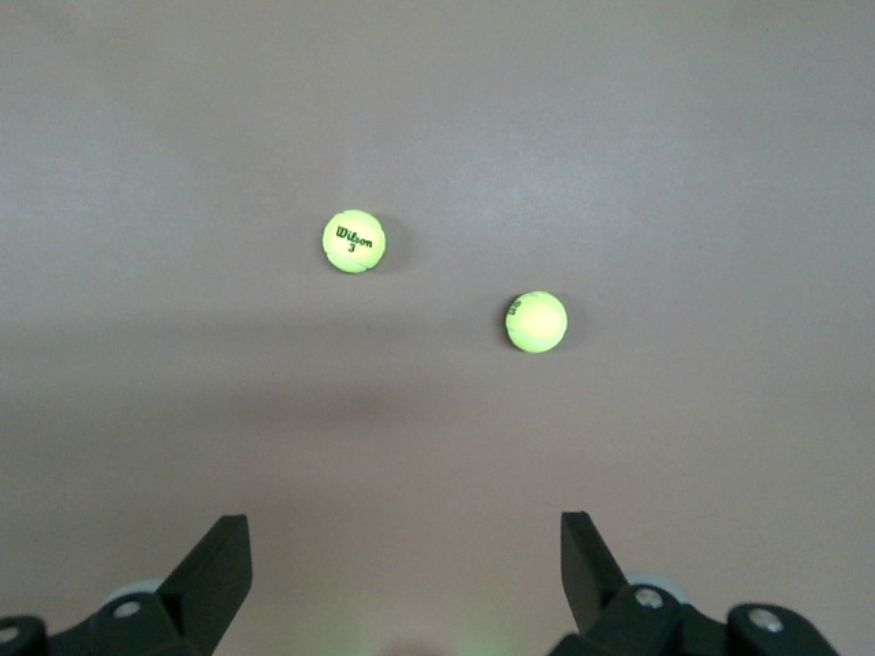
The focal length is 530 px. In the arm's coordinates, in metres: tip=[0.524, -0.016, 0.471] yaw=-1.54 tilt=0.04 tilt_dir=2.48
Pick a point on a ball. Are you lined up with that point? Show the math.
Ball: at (353, 238)
Spot straight below the gripper: (437, 322)
Error right in the image: about -0.086 m
Error up in the image: about 0.099 m
Image right, in the arm's axes = (cos(yaw), sin(yaw)) = (cos(-1.54), sin(-1.54)) = (0.031, -1.000)
Image up, in the arm's axes = (-sin(yaw), cos(yaw)) = (1.000, 0.031)
Move = error right * image right + error up * image up = -0.086 * (0.031, -1.000) + 0.099 * (1.000, 0.031) = (0.096, 0.089) m
Goal = tip + move = (0.524, -0.016) + (0.096, 0.089) = (0.620, 0.073) m
Length of the move = sqrt(0.096^2 + 0.089^2) = 0.131 m
Lined up (within 0.02 m)? 0.131 >= 0.02, so no
